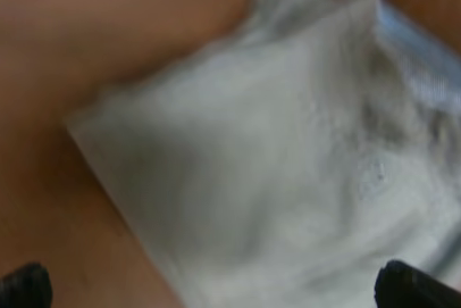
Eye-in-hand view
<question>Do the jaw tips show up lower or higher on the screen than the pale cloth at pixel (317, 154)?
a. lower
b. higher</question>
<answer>a.</answer>
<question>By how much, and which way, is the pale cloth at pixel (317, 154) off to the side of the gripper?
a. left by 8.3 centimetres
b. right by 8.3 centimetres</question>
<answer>b.</answer>
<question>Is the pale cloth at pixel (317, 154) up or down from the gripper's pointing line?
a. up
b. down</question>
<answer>b.</answer>
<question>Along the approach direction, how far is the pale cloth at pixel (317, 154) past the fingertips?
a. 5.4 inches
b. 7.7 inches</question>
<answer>b.</answer>
